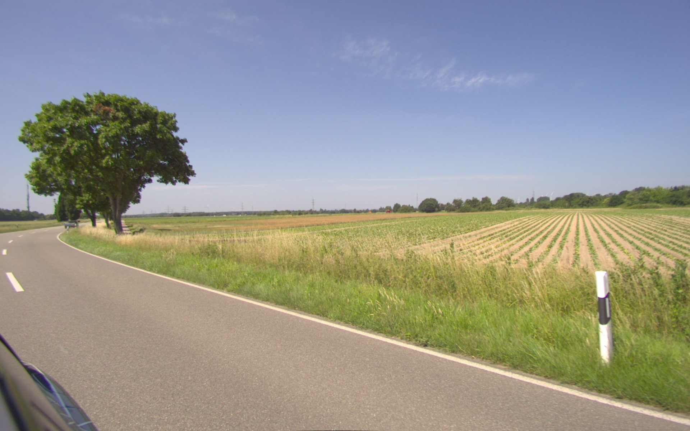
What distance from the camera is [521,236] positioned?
33385mm

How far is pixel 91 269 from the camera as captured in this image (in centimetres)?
1120

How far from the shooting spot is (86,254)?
55.0 ft

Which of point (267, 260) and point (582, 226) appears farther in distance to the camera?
point (582, 226)

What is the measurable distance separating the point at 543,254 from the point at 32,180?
55744 millimetres

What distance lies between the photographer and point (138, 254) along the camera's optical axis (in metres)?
14.1

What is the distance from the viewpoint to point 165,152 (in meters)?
26.1

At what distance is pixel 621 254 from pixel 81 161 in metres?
36.5

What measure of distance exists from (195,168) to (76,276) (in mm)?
19633

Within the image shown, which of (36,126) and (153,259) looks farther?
(36,126)

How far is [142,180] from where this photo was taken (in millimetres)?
27356

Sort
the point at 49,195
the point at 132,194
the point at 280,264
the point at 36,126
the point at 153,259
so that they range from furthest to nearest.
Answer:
the point at 49,195 > the point at 132,194 > the point at 36,126 > the point at 153,259 > the point at 280,264

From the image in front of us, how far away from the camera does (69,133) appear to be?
22946 mm

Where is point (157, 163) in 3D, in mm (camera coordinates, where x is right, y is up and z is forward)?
(-12673, 3442, 24907)

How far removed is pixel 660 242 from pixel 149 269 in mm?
31228

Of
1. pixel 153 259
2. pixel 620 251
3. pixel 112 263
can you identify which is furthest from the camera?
pixel 620 251

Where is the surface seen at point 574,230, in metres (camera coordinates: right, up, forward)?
(25.36, -1.74, 38.68)

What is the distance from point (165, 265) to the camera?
10.3 metres

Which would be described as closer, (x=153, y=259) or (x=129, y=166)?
(x=153, y=259)

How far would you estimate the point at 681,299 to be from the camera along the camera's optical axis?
476 cm

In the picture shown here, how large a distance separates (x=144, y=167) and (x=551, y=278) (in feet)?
86.6

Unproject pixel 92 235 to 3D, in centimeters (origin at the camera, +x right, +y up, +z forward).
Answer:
(-2088, -176, 3035)

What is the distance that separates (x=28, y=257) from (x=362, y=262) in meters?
15.7
